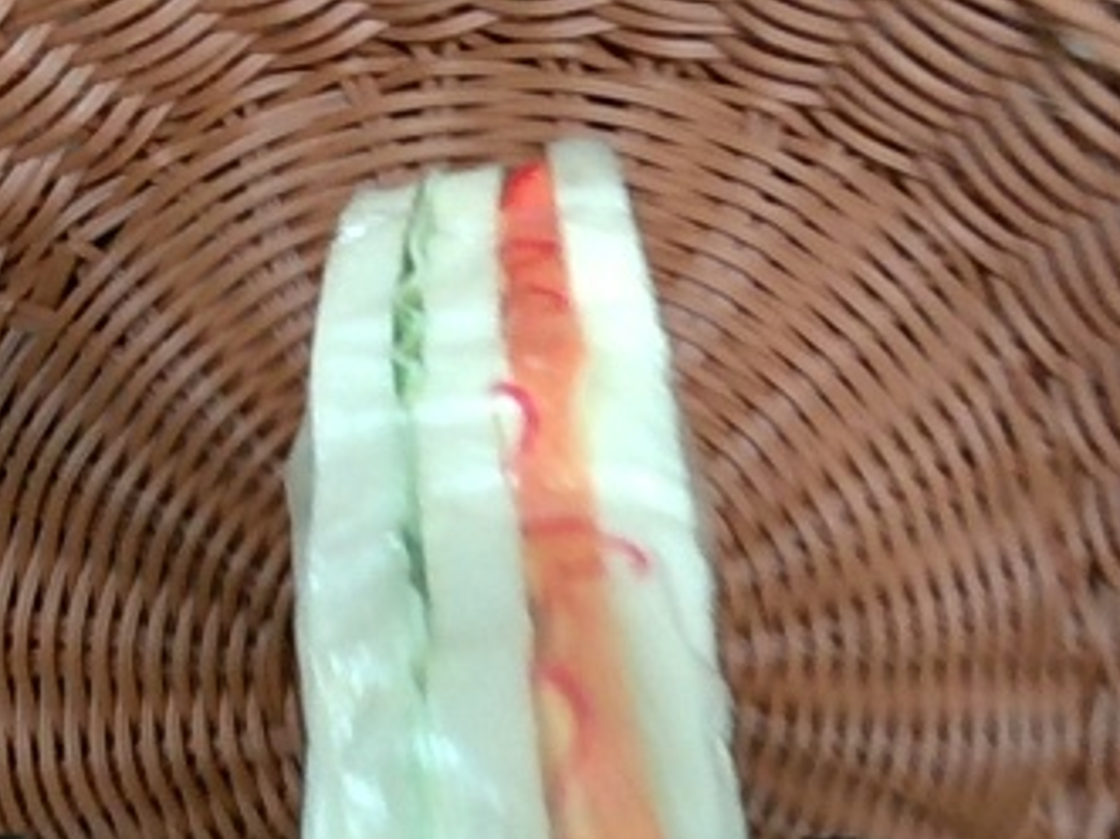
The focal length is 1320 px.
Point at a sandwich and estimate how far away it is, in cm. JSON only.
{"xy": [516, 712], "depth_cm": 14.1}
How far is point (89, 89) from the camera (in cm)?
21.7
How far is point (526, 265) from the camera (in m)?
0.192
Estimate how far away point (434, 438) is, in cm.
17.2
